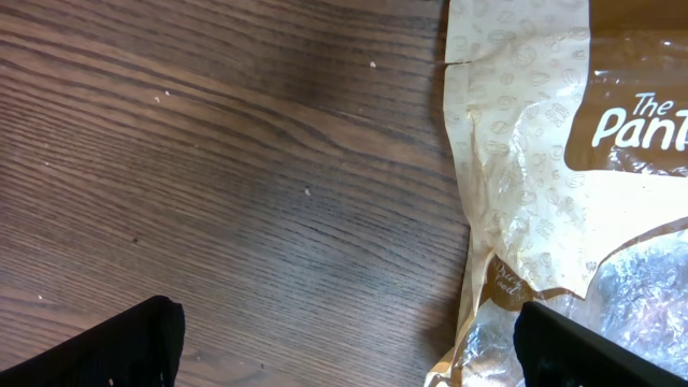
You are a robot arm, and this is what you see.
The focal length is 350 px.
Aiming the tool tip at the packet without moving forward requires 2.9 in right and 2.3 in up.
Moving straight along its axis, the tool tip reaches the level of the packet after 1.8 in.
